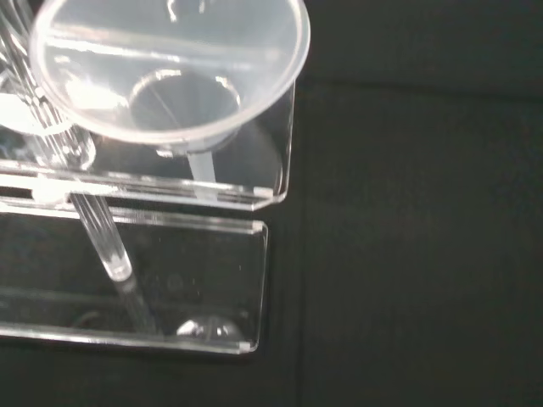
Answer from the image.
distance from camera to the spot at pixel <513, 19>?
It's about 541 mm away.
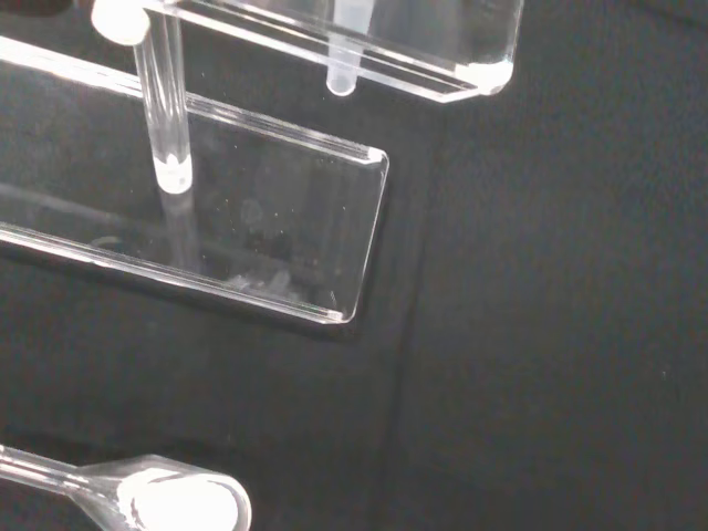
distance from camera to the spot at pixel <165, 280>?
It's about 311 mm away.
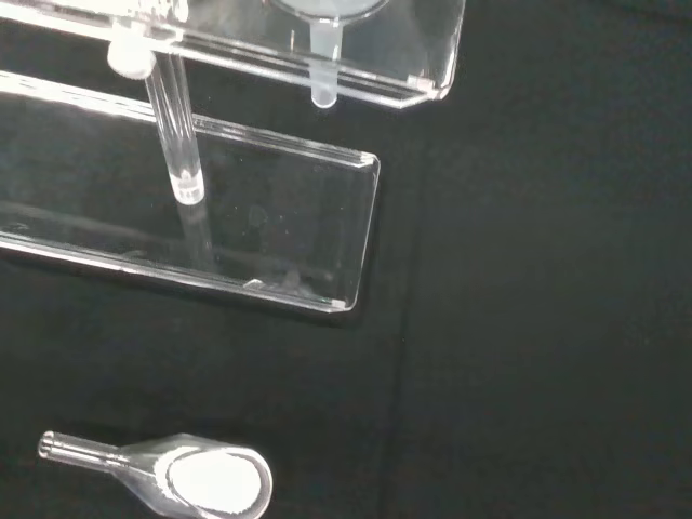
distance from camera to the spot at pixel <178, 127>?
It's about 285 mm away.
